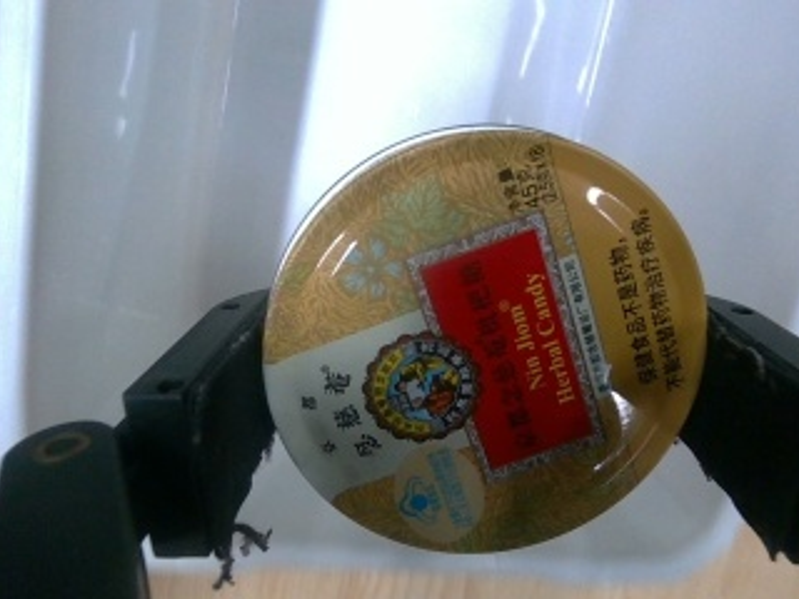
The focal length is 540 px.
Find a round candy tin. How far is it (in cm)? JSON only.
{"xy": [485, 330], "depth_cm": 7.9}
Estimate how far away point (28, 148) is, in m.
0.20
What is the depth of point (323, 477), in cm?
8.4
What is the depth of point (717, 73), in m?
0.25
